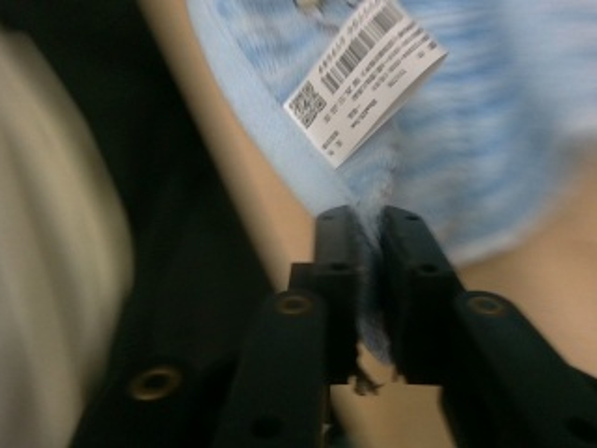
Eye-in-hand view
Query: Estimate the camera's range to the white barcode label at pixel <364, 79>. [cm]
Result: 12.7 cm
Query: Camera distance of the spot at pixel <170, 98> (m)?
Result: 0.221 m
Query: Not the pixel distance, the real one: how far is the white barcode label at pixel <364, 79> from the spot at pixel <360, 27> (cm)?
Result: 1.6 cm
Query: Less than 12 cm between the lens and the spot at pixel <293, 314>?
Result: yes
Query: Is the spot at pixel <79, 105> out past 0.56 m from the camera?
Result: no
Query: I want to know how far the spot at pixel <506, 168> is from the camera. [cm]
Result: 18.4 cm
